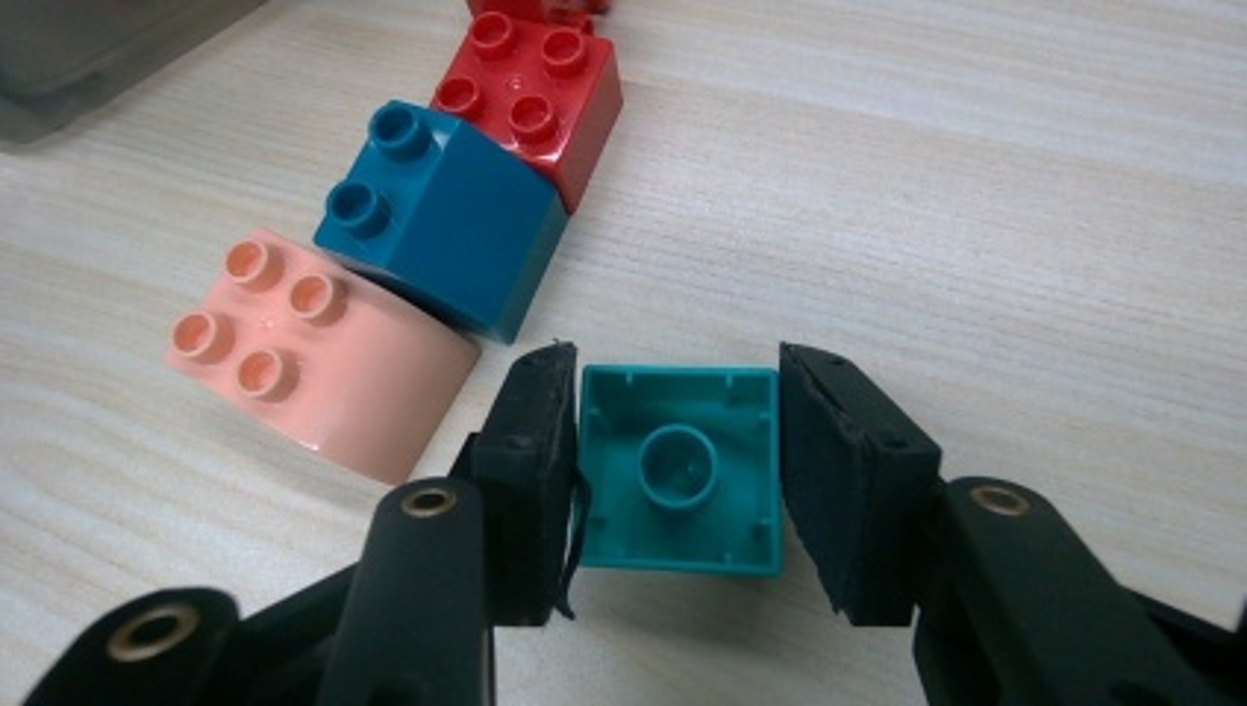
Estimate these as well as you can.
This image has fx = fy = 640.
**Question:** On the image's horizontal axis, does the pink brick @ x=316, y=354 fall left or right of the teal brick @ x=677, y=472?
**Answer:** left

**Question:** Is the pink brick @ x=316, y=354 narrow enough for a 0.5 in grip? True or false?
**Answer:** False.

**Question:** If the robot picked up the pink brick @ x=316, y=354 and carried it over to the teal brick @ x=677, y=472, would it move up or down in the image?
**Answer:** down

